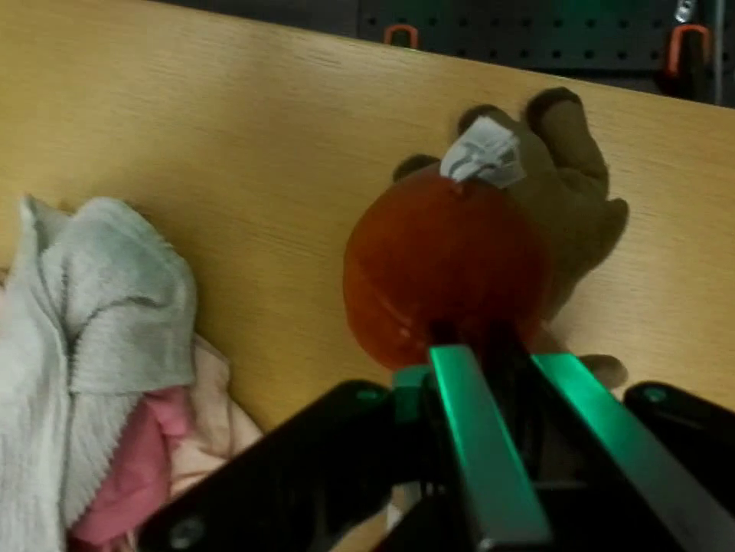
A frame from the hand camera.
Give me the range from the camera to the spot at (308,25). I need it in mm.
483 millimetres
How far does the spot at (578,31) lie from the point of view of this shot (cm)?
46.0 centimetres
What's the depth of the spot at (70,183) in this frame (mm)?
404 millimetres
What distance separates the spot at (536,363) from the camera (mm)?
136 millimetres
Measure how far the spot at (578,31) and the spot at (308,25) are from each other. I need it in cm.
22.5 centimetres
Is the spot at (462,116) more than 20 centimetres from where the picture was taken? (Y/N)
Y
